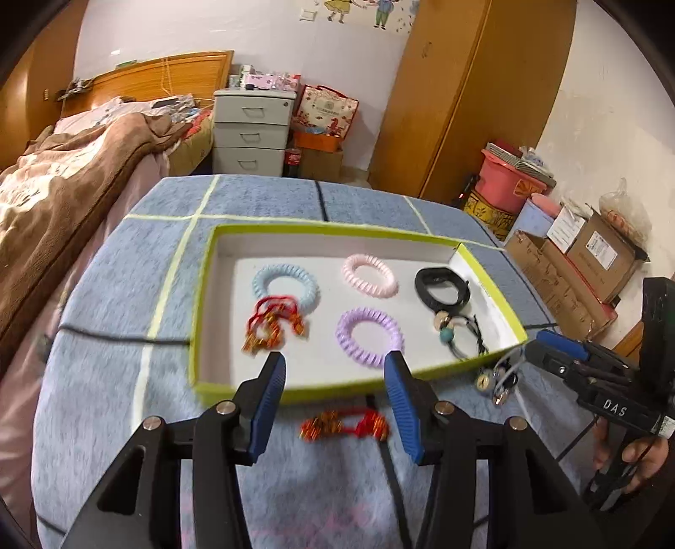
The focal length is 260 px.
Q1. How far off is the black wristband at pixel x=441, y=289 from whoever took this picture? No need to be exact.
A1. 26 cm

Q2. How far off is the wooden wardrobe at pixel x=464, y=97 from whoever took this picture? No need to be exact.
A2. 72 cm

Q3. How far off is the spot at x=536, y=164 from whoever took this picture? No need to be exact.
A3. 78 cm

